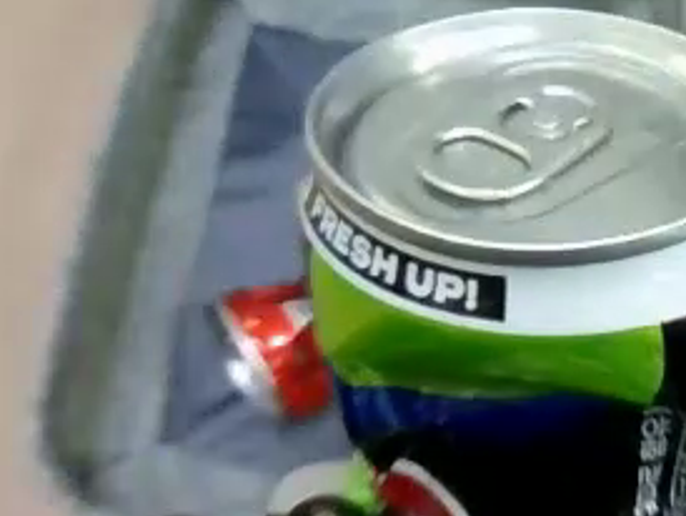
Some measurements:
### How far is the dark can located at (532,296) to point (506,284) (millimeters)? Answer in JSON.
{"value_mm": 3}

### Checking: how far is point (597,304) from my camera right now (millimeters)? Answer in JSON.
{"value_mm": 87}

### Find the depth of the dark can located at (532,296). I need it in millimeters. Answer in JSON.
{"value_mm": 88}

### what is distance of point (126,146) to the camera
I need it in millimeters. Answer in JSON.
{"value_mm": 327}

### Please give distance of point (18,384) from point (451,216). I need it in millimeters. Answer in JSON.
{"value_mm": 309}

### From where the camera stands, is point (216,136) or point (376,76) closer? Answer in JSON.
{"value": "point (376,76)"}

